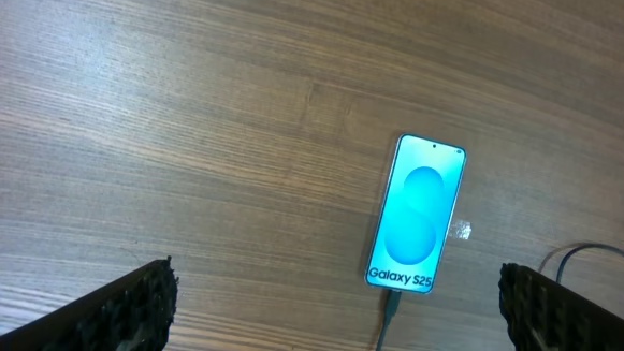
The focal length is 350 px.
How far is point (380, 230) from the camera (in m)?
0.326
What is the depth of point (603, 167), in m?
0.380
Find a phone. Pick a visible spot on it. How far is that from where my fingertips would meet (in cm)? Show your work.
Where the fingertips would meet: pixel (341, 282), depth ~ 9.5 cm
Phone: pixel (427, 164), depth ~ 32.8 cm
Forward = object depth - fingertip depth = 32.8 - 9.5 = 23.3 cm
Right of the fingertips ~ 7.9 cm
Down from the fingertips ~ -2.8 cm
Straight-line distance = sqrt(forward**2 + right**2 + down**2) = sqrt(23.3**2 + 7.9**2 + (-2.8)**2) = 24.8 cm
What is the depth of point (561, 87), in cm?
36.2
